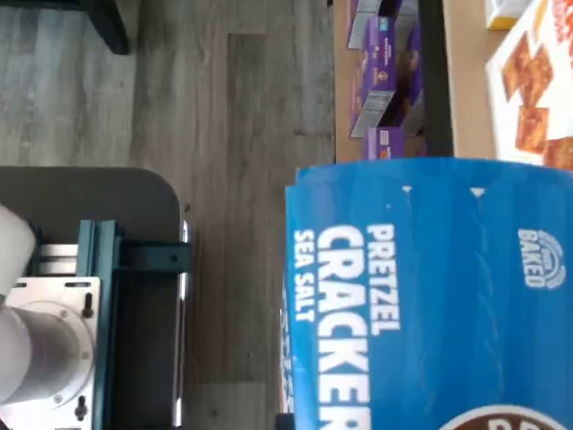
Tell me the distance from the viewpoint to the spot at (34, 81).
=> around 118.4 centimetres
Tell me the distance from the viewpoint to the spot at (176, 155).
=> around 115.1 centimetres
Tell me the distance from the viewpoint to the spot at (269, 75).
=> around 121.4 centimetres
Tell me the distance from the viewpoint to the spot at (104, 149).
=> around 114.9 centimetres
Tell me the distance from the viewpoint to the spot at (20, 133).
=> around 114.9 centimetres
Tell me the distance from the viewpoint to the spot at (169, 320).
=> around 74.0 centimetres
